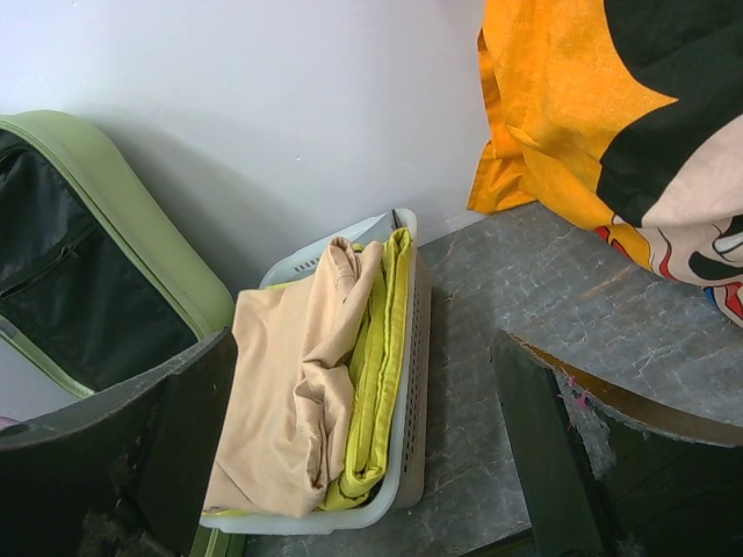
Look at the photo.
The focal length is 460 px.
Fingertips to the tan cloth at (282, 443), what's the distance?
~289 mm

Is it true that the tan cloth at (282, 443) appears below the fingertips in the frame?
yes

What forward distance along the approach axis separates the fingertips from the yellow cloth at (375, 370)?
~117 mm

